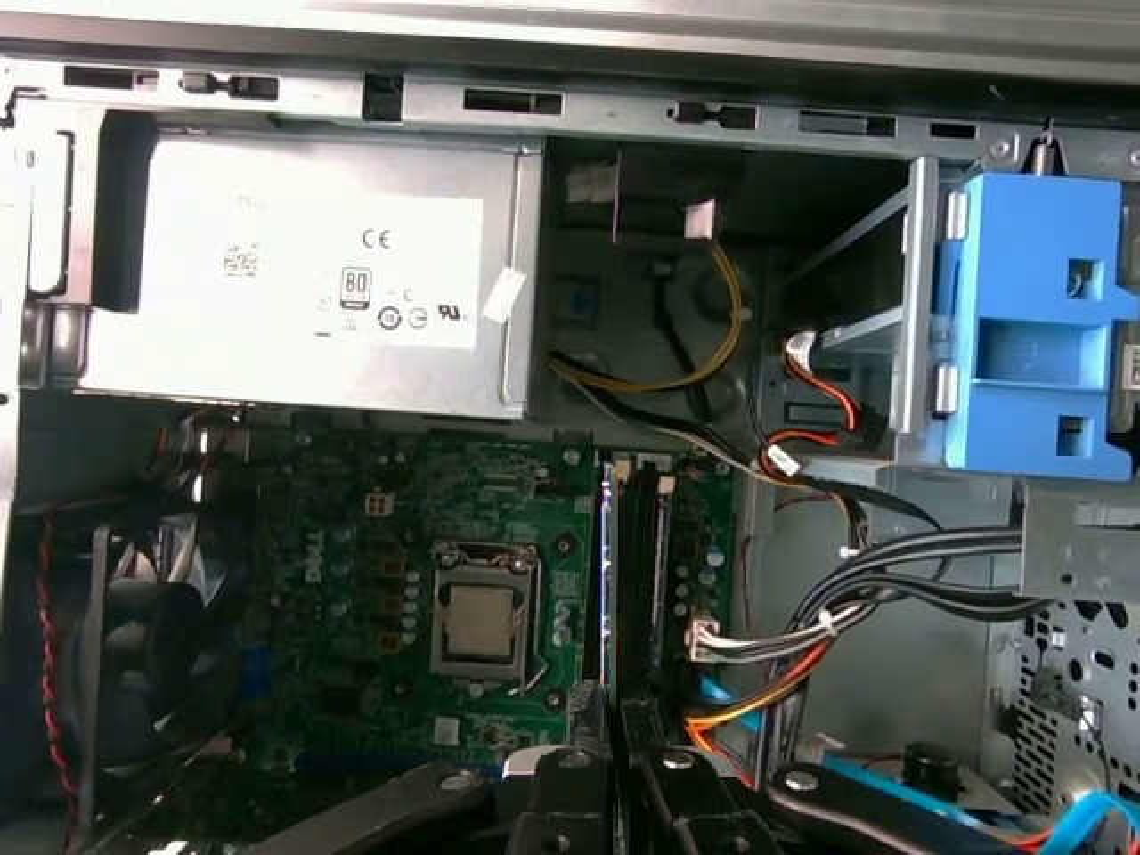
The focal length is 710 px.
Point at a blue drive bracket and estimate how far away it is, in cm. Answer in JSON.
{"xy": [1026, 289], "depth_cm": 18.8}
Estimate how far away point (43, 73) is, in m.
0.194
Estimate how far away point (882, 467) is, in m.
0.206
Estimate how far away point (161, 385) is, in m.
0.203
